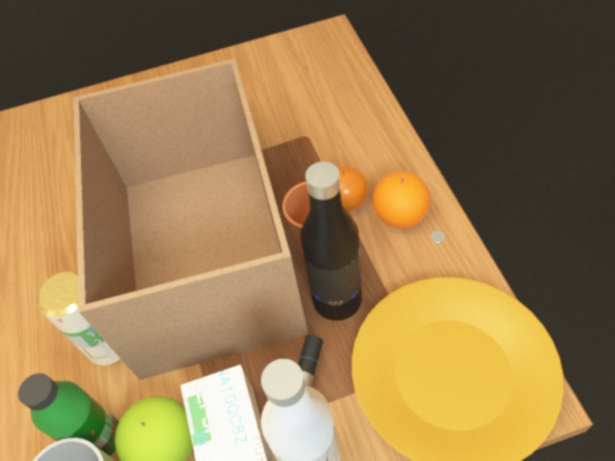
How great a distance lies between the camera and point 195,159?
83.9 cm

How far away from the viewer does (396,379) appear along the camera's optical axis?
2.127 ft

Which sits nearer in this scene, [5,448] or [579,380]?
[5,448]

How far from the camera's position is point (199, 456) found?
1.819 feet

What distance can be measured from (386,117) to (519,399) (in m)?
0.444

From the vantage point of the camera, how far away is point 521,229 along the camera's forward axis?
1.699 meters

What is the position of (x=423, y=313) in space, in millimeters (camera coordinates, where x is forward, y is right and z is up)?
(685, 133, -96)

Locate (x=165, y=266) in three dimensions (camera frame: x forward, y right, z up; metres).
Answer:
(0.764, -0.182, -0.046)

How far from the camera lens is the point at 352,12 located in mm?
2352

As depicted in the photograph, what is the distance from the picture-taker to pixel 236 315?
619 mm

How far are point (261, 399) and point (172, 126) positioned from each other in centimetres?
36.8

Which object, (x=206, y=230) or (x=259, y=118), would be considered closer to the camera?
(x=206, y=230)

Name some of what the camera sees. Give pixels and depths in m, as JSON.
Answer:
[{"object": "plate", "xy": [456, 373], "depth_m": 0.646}]

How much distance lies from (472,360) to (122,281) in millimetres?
407

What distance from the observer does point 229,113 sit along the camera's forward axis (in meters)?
0.787

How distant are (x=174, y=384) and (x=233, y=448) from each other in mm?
147

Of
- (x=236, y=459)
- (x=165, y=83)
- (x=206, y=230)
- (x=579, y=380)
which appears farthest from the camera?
(x=579, y=380)

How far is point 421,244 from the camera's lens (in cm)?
75.0
